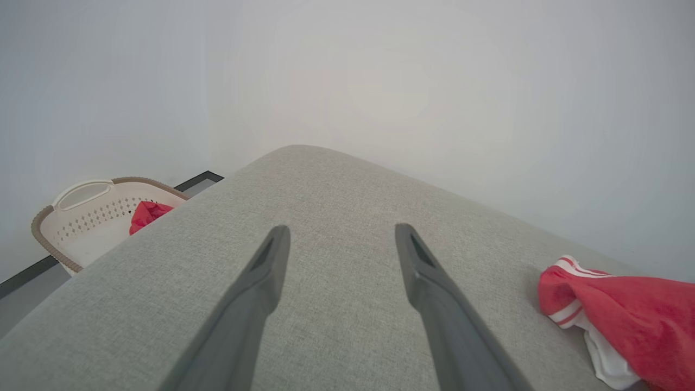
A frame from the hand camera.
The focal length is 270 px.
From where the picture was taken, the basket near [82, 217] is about 53.7 cm away.
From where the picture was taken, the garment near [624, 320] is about 20.0 cm away.
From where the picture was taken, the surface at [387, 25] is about 53.3 cm away.
